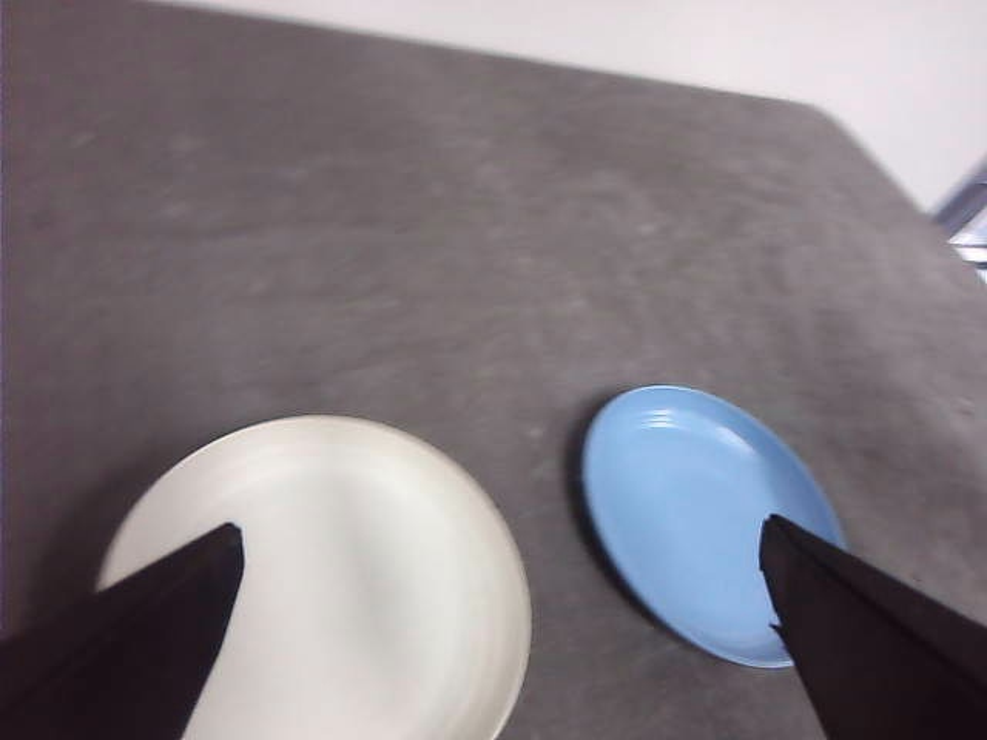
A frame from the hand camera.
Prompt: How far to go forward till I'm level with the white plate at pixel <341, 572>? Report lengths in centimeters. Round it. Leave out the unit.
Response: 21

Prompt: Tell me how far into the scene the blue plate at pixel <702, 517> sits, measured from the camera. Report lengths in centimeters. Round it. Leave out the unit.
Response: 49

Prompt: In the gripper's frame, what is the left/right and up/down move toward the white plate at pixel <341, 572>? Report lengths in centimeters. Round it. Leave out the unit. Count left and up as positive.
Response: 9, -16

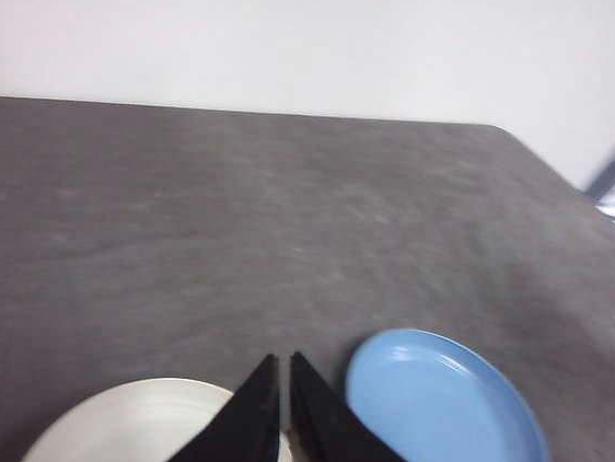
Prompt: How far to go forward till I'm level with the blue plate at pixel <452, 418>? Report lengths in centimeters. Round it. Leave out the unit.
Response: 29

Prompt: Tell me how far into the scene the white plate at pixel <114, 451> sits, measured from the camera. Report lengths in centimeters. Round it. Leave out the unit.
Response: 37

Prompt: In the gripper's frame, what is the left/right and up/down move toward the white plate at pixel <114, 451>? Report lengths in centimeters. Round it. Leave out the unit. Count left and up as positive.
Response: 13, -20

